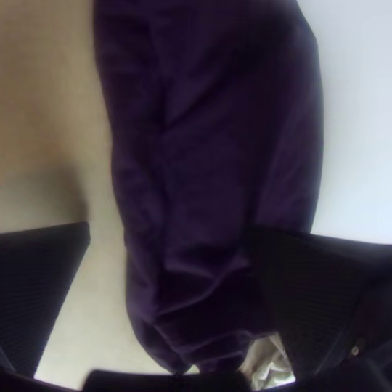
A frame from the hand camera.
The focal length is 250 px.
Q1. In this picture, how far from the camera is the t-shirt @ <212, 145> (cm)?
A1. around 11.0 centimetres

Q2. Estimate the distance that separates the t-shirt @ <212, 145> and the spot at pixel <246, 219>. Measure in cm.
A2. around 4.0 centimetres

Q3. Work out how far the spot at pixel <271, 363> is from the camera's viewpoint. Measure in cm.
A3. around 20.6 centimetres

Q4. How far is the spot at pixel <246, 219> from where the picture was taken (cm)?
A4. around 11.9 centimetres

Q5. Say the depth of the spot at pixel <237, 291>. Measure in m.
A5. around 0.125 metres

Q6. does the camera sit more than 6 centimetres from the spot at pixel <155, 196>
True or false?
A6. true

